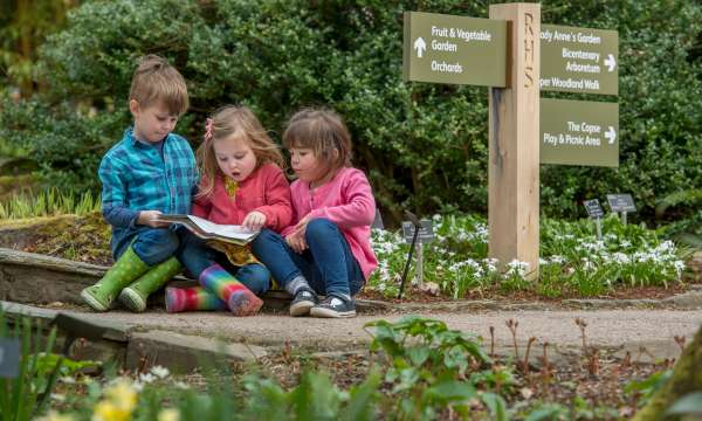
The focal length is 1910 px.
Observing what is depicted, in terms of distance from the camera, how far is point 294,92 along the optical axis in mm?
14439

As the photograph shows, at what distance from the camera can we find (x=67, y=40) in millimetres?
15508

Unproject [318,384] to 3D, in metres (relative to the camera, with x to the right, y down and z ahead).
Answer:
(-0.07, 0.37, 4.11)

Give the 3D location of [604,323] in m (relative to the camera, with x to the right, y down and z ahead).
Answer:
(1.04, 0.46, 7.87)

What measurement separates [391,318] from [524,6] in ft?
9.92

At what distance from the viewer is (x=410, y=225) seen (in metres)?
10.3

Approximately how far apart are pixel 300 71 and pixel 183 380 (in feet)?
26.5

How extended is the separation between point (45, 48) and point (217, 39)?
2.65 m

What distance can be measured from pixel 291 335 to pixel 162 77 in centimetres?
206

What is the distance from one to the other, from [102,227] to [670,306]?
377 cm

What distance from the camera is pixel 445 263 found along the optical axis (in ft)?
37.1

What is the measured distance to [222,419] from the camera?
3334 mm

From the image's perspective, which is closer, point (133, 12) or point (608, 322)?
point (608, 322)

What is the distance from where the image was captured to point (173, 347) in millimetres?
6737

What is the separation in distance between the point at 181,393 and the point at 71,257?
6.66 meters

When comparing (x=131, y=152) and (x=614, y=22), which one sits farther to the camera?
(x=614, y=22)

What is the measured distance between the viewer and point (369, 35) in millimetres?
14478

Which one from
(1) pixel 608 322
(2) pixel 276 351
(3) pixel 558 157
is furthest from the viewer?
(3) pixel 558 157

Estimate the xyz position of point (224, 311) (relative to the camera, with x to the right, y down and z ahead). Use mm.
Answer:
(-580, 462, 8726)

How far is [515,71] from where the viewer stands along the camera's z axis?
1076 cm

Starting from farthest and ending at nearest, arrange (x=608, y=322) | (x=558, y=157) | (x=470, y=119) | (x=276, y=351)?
(x=470, y=119) → (x=558, y=157) → (x=608, y=322) → (x=276, y=351)

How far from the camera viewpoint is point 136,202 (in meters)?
8.87

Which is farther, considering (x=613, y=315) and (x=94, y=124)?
(x=94, y=124)
